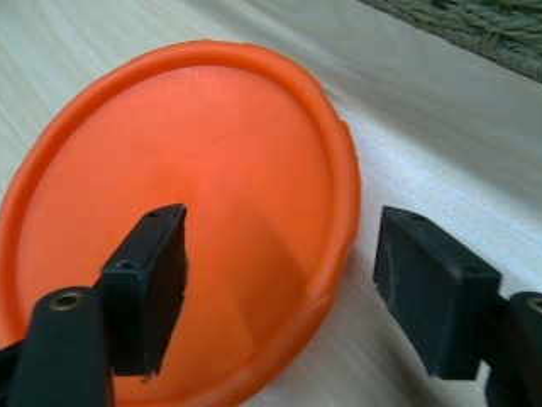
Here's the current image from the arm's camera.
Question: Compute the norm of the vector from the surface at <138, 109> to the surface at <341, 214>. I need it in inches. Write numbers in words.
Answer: four inches

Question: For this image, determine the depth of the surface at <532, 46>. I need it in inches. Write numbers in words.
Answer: five inches

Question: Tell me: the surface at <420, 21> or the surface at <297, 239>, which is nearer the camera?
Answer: the surface at <297, 239>

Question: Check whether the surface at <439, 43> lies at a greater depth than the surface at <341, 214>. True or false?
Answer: true

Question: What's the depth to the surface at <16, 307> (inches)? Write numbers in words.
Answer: five inches

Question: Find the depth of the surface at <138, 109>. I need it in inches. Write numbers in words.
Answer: six inches

